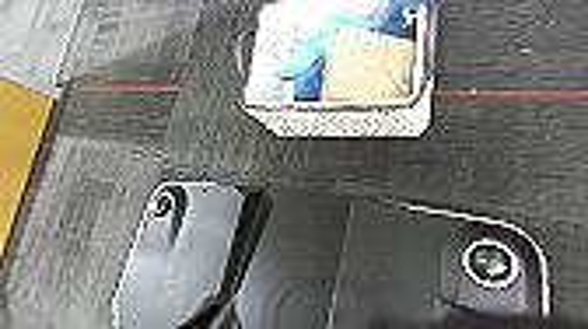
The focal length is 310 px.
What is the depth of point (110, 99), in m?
1.216
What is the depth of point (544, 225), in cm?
55.4
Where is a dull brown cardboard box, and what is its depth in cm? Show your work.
Location: (369, 57)
Edges: (367, 33), (367, 99)
Span in pixels = 99 − 33 = 66 px
Physical span ≈ 12.8 cm
Distance from the camera = focal length × physical span ÷ span in pixels = 310 × 12.8 ÷ 66 = 60.1 cm
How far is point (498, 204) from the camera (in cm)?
59.2
